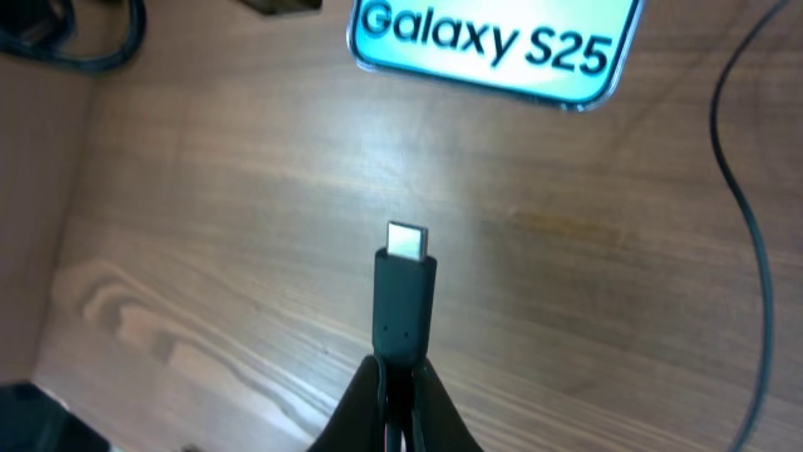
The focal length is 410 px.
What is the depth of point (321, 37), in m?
0.479
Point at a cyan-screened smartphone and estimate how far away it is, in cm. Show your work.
Location: (540, 49)
Endpoints: (355, 55), (625, 55)
Size in the image = 625 - 355 = 270 px
Physical size: about 6.8 cm
Distance = focal length * physical size / size in the image = 410 * 6.8 / 270 = 10.3 cm
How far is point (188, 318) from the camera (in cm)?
52.2
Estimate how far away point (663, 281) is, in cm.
30.2
